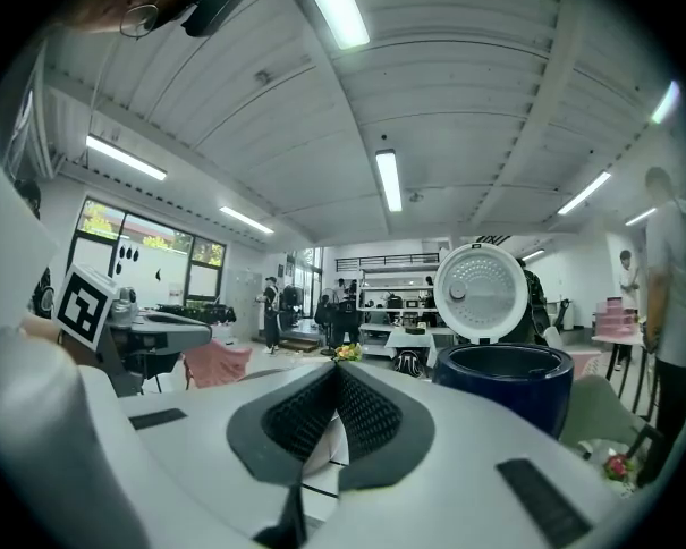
- point 395,347 observed depth: 8 feet
- foreground pick, point 230,141 vs point 406,371: point 230,141
- depth at point 218,151: 5 feet
